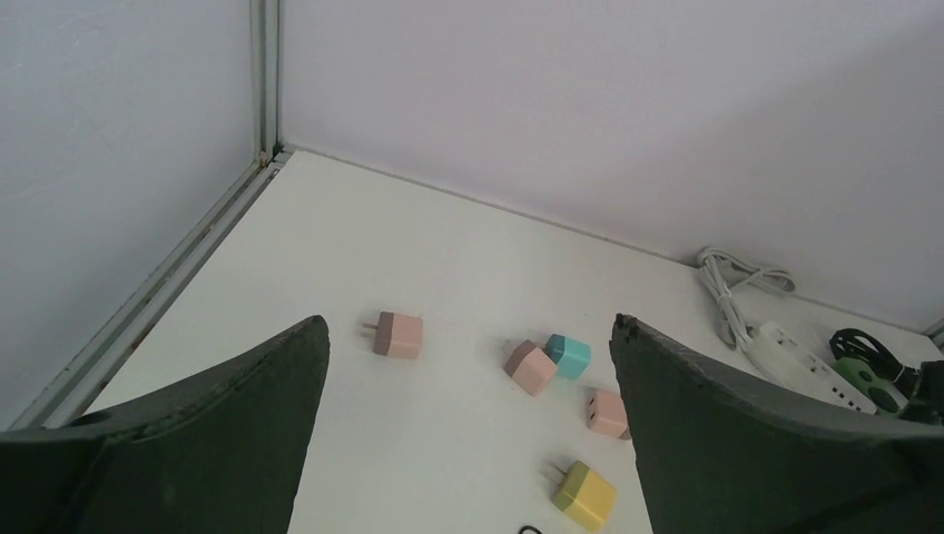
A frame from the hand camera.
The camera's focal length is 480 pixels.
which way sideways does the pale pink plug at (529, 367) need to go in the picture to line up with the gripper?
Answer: left
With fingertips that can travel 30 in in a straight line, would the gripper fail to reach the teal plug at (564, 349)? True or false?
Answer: False.
